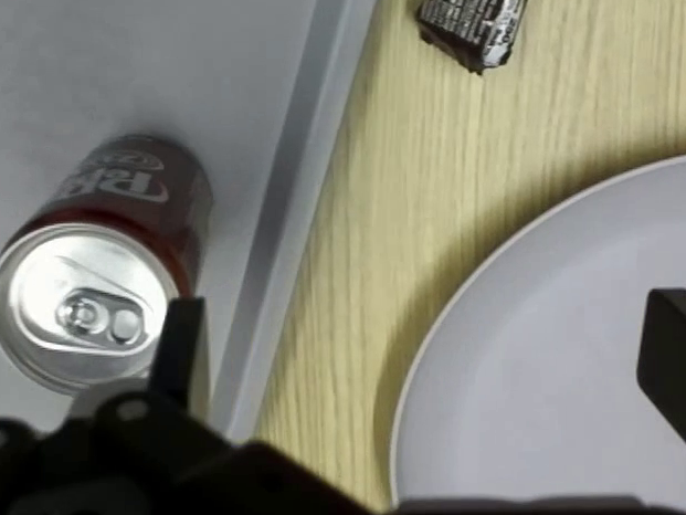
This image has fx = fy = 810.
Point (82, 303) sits 22 cm from the camera.
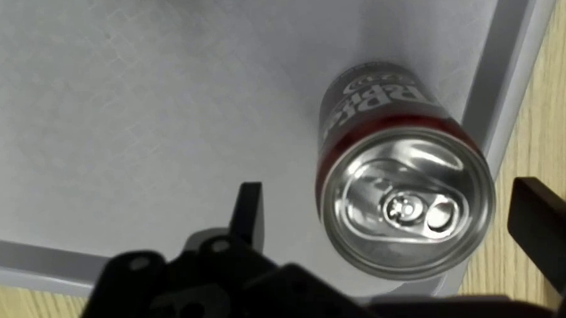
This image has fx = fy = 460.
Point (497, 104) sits 22 cm from the camera.
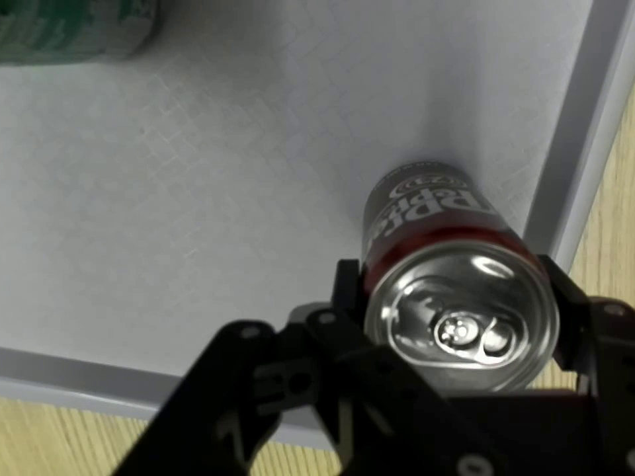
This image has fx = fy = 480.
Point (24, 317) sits 28 cm from the camera.
